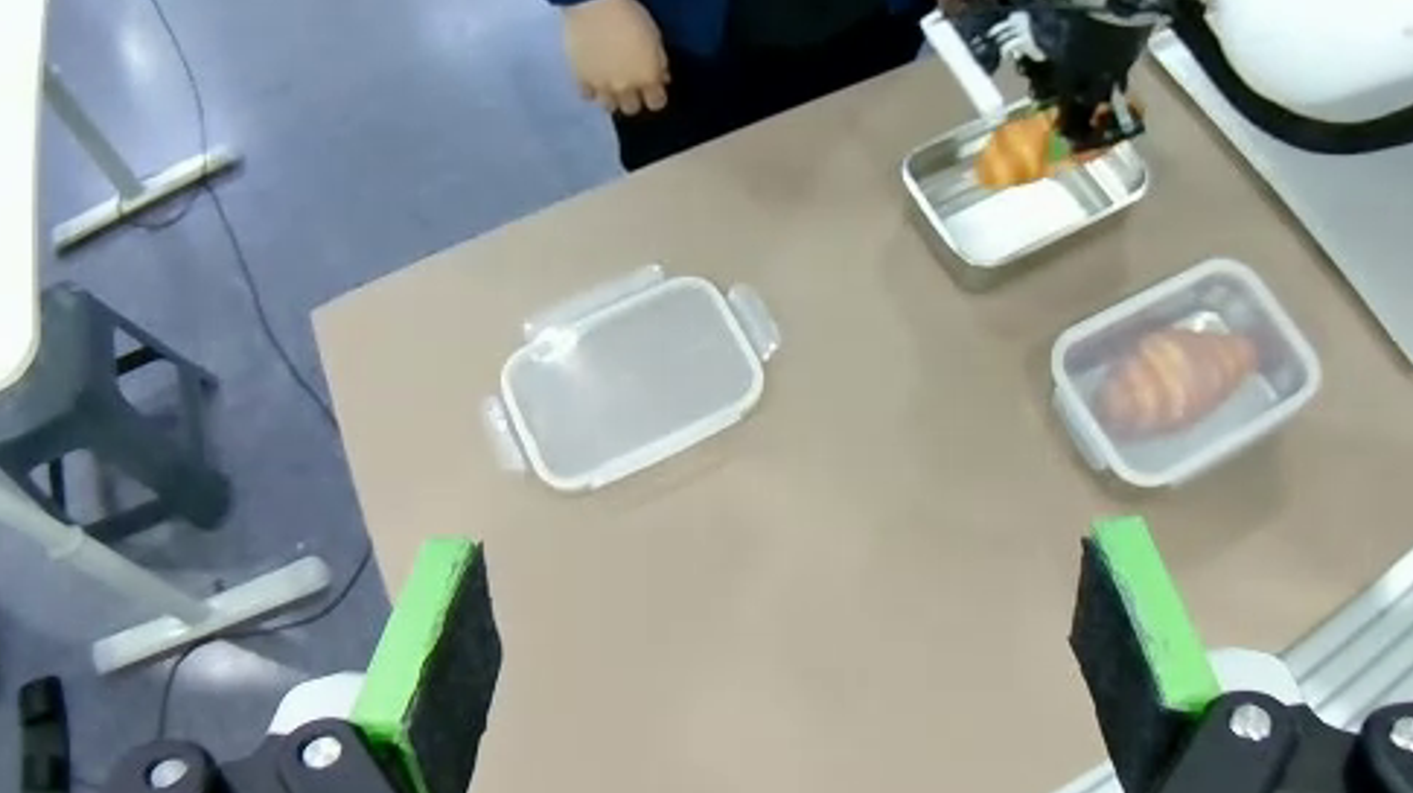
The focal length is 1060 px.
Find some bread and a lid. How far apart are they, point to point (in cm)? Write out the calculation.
Bread: at (1178, 377), depth ≈ 75.8 cm
Lid: at (642, 365), depth ≈ 80.3 cm
Offset in the image plane ≈ 40.6 cm
Depth offset = 80.3 − 75.8 = 4.5 cm
Straight-line distance = √(offset in the image plane² + depth offset²) = √(40.6² + 4.5²) = 40.8 cm
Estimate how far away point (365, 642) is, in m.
1.547
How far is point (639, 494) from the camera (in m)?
0.751
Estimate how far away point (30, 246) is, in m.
0.906
